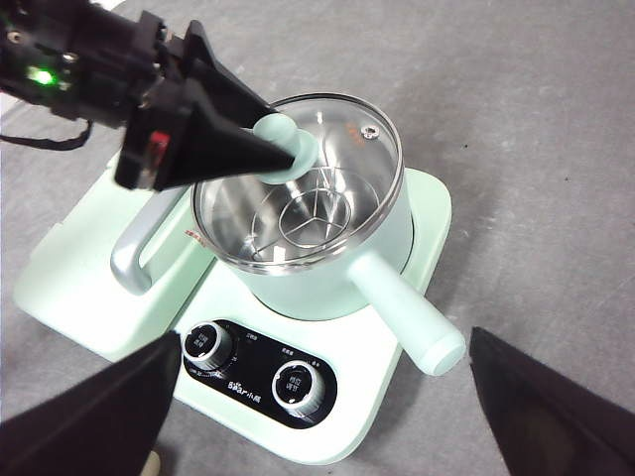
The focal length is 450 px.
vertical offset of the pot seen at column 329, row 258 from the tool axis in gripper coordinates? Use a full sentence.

In the end effector's frame, the vertical correction needed to align with the pot seen at column 329, row 258 is 4.1 centimetres down.

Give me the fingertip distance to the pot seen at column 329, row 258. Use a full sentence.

The distance from the fingertips to the pot is 15.5 centimetres.

